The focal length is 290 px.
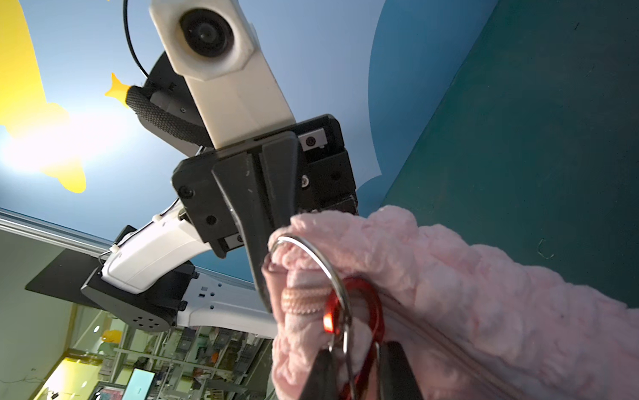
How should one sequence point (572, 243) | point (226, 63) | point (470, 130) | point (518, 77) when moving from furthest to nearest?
point (470, 130) → point (518, 77) → point (572, 243) → point (226, 63)

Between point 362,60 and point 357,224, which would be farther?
point 362,60

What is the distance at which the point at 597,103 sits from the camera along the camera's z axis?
301mm

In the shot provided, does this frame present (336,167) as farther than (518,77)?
No

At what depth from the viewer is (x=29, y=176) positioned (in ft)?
2.378

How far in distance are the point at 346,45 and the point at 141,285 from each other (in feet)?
1.792

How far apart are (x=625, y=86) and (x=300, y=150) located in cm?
36.8

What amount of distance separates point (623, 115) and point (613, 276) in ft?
0.515

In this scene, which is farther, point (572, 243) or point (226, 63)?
point (572, 243)

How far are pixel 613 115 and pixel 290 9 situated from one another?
547mm

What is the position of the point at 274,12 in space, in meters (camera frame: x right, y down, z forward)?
(-0.086, -0.346, 0.586)

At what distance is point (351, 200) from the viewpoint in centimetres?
17.7

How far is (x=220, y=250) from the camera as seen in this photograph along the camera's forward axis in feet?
0.615

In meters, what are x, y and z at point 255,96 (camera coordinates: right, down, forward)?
(-0.032, -0.049, 0.152)

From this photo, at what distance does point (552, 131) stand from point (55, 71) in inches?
34.93

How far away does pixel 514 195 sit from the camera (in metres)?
0.366

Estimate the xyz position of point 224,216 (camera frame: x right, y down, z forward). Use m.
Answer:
(-0.056, 0.009, 0.176)

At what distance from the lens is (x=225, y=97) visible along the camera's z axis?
0.490 feet

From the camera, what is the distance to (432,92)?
648 millimetres

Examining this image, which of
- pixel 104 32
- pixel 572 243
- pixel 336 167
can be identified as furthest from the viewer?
pixel 104 32

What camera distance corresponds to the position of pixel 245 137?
161mm

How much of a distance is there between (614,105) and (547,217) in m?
0.127

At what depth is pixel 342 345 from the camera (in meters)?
0.077
